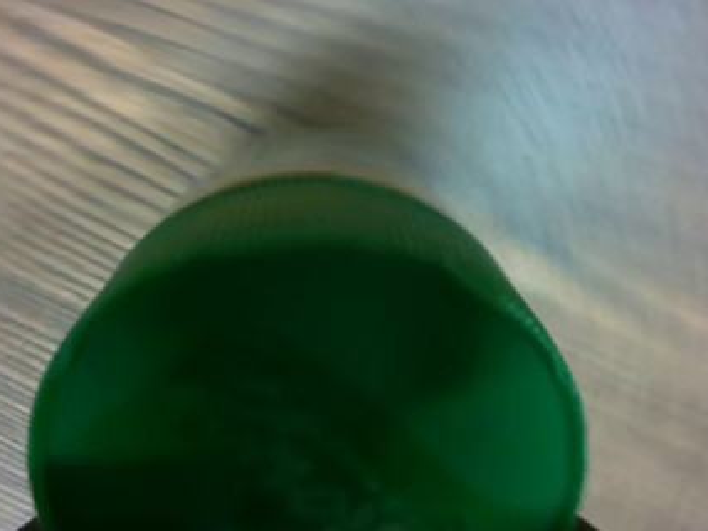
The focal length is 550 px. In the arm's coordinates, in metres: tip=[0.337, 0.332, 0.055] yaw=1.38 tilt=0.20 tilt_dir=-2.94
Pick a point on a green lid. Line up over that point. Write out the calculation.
Green lid: at (306, 441)
Going straight down, the gripper lands at: (343, 369)
Offset right in the image ≈ 0.000 m
Offset up in the image ≈ 0.027 m (measured in the arm's xy plane; from this camera angle, the point appears below the landing spot)
Image right, in the arm's axes = (cos(yaw), sin(yaw)) = (cos(1.38), sin(1.38)) = (0.190, 0.982)
Image up, in the arm's axes = (-sin(yaw), cos(yaw)) = (-0.982, 0.190)
Move = offset right · image right + offset up · image up = 0.000 · (0.190, 0.982) + 0.027 · (-0.982, 0.190) = (-0.027, 0.005) m
Goal = tip + move = (0.337, 0.332) + (-0.027, 0.005) = (0.310, 0.337) m
Distance to move = √((-0.027)² + 0.005²) = 0.027 m
Already lined up (within 0.02 m)? 0.027 ≥ 0.02, so no
